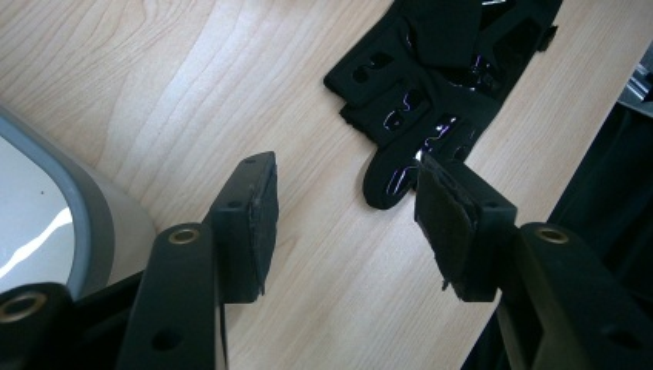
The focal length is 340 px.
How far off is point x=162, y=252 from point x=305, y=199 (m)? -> 0.129 meters
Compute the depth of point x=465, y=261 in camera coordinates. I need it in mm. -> 80 millimeters
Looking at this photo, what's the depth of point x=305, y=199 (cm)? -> 19.6 centimeters
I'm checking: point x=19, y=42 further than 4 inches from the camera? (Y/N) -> Y
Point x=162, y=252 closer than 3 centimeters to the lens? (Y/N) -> N
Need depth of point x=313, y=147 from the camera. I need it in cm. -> 20.2 centimeters
